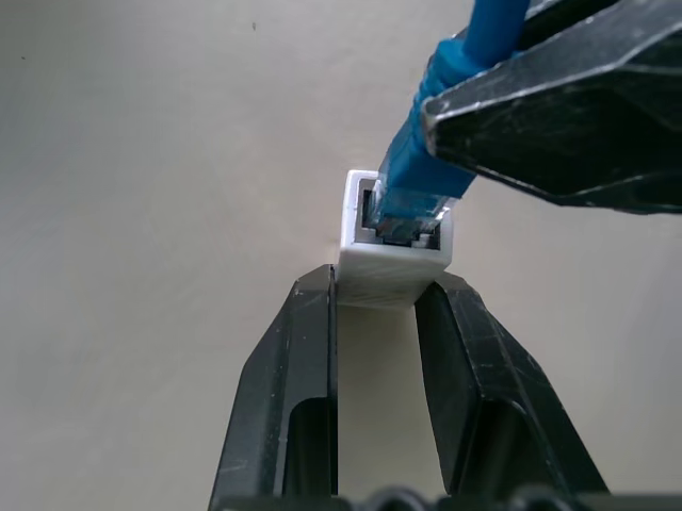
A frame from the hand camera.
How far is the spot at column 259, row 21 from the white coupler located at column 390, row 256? 0.09 metres
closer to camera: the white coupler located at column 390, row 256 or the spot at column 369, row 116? the white coupler located at column 390, row 256
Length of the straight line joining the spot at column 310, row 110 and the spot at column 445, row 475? 0.10 metres
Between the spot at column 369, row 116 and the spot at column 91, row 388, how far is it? 0.10 metres
